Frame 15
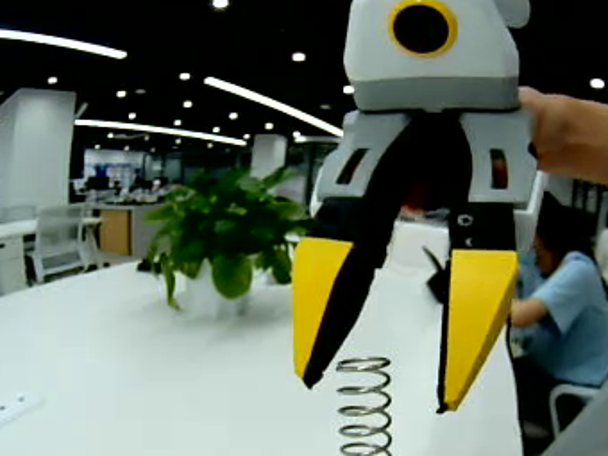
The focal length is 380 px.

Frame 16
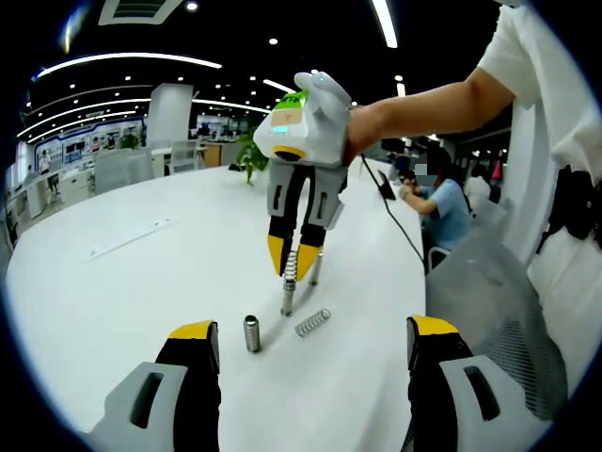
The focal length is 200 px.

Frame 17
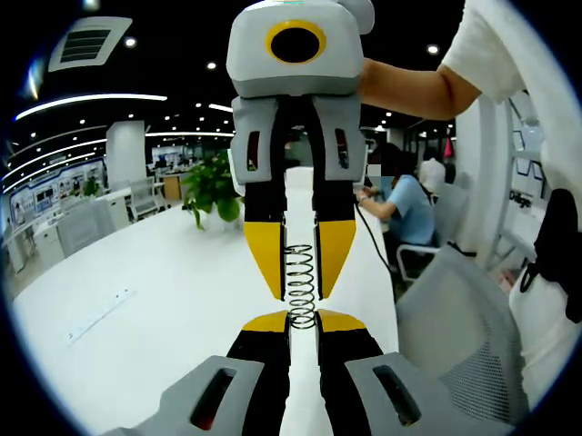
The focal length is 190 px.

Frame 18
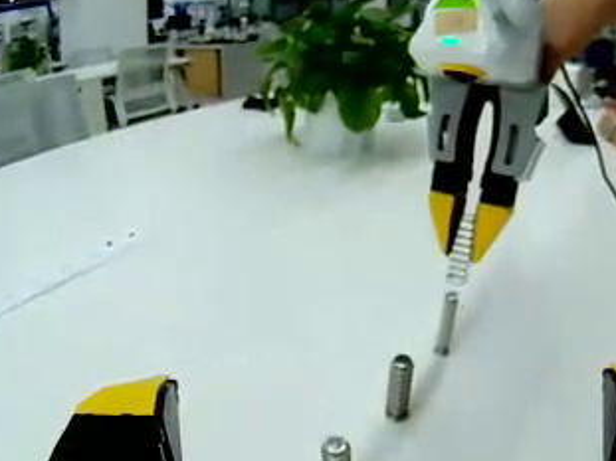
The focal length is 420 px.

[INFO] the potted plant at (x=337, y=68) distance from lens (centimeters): 67
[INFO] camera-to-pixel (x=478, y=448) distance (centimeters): 24
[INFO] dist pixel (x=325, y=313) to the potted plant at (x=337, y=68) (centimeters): 45
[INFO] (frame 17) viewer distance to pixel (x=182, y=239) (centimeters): 63
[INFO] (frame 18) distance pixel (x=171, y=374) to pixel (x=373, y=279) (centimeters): 22
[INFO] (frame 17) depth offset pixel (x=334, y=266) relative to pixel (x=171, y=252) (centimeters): -43
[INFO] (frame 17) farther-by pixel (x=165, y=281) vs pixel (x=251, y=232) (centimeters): 29
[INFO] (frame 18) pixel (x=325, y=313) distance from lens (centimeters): 39
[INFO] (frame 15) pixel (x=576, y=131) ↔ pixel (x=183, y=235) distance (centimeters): 64
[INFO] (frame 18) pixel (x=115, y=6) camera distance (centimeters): 469
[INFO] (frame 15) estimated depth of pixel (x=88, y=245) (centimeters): 281
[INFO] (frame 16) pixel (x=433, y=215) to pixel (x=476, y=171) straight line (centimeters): 199
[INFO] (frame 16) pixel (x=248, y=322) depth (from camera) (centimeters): 17
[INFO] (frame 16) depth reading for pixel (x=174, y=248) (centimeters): 34
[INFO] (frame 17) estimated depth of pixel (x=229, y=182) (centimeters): 58
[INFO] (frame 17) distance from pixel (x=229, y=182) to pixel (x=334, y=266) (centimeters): 56
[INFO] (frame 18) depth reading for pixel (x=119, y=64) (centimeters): 261
